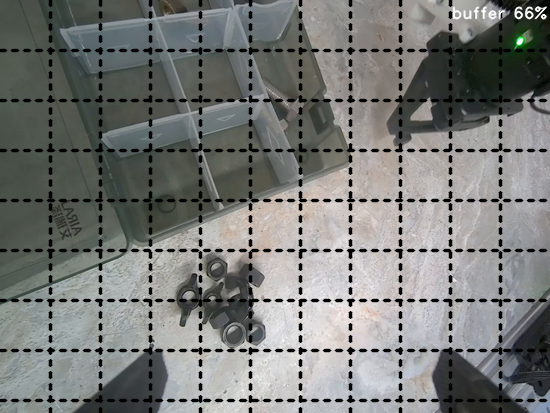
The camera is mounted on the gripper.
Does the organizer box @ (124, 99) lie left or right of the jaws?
For alignment with the organizer box @ (124, 99), the direction of travel is left.
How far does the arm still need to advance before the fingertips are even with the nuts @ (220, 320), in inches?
In the pointing direction, the distance still to close between the jaws and the nuts @ (220, 320) is 4.6in.
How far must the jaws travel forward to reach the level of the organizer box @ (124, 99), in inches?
To be level with the organizer box @ (124, 99), the gripper must still advance 8.2in.
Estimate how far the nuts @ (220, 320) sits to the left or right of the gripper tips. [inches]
Measured left/right from the fingertips, the nuts @ (220, 320) sits 2.6in left.
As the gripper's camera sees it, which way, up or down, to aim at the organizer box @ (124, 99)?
Aiming the end effector at the organizer box @ (124, 99) requires, in the camera image, a move up.
